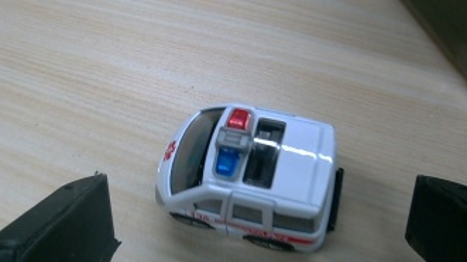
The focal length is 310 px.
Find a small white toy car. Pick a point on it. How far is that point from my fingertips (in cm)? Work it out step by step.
Where the fingertips would meet: at (256, 181), depth ≈ 11.2 cm
Small white toy car: at (250, 176), depth ≈ 9.4 cm
Forward = object depth - fingertip depth = 9.4 - 11.2 = -1.8 cm
Right of the fingertips ≈ -0.3 cm
Down from the fingertips ≈ -0.2 cm
Distance = √(forward² + right² + down²) = √((-1.8)² + (-0.3)² + (-0.2)²) = 1.8 cm
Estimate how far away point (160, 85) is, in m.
0.146
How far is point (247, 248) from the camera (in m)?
0.116
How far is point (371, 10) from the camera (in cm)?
15.3
